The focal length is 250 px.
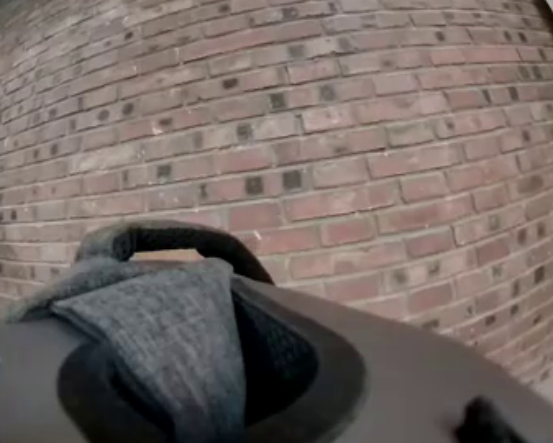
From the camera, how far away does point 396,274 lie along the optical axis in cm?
52.3

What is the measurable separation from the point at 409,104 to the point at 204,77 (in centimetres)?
47.7

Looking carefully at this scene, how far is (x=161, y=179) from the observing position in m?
0.504

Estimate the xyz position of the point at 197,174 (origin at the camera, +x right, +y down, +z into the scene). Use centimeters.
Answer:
(-16.7, -9.7, 50.5)

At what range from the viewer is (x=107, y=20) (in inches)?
18.55

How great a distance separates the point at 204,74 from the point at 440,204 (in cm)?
60.6

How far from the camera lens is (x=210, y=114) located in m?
0.497

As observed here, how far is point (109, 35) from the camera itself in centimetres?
47.5

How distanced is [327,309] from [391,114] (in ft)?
1.769

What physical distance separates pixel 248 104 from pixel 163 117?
0.673ft

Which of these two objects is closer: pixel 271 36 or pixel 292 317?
pixel 292 317

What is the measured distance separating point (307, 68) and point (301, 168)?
23.2cm

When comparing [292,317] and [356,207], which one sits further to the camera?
[356,207]

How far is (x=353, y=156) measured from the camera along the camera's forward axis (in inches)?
20.03

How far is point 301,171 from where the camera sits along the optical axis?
508 mm

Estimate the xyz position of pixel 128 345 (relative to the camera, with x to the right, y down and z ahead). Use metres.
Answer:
(-0.040, 0.038, 0.063)

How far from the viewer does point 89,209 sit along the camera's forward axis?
50.6 centimetres

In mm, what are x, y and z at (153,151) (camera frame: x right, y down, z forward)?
(-278, -152, 500)

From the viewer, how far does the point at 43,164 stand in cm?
49.7

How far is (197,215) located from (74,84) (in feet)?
1.798

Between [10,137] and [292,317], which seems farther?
[10,137]
